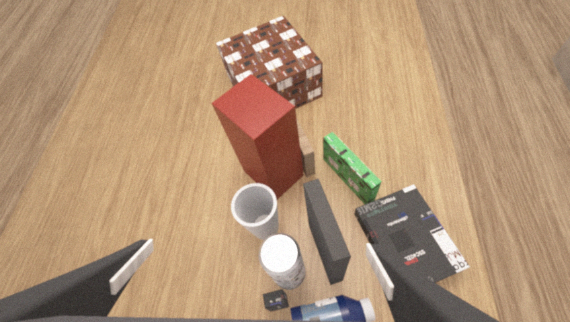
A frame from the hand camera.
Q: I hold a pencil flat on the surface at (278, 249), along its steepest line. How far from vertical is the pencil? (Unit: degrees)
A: 90
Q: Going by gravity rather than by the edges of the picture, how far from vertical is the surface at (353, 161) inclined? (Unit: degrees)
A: 90
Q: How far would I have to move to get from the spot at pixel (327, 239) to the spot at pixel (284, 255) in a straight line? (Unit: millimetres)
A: 65
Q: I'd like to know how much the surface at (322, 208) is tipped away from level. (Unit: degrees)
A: 0
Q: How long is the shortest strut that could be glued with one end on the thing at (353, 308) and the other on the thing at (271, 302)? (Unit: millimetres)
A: 6
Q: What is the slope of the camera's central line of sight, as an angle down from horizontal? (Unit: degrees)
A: 60
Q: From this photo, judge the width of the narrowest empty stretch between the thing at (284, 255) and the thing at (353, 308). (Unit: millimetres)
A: 27
